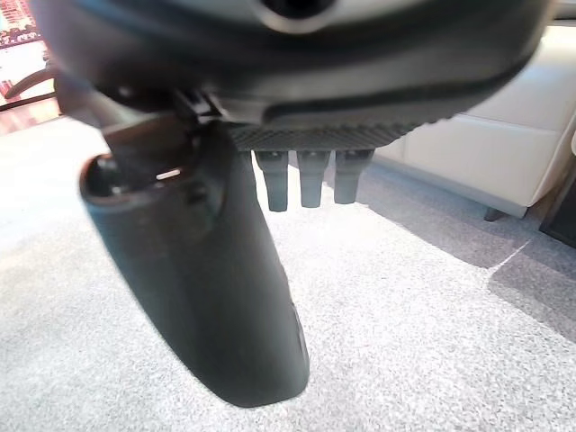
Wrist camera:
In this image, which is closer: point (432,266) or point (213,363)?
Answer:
Point (213,363).
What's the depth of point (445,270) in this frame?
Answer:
Around 54.0 centimetres.
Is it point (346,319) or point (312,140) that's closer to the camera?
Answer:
Point (312,140).
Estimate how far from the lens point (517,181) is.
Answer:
Around 51.3 centimetres.
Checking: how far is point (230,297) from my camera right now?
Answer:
Around 7.4 centimetres.
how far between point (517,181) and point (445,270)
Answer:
Around 21.1 centimetres.
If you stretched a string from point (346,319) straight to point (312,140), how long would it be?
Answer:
Around 46.3 centimetres.
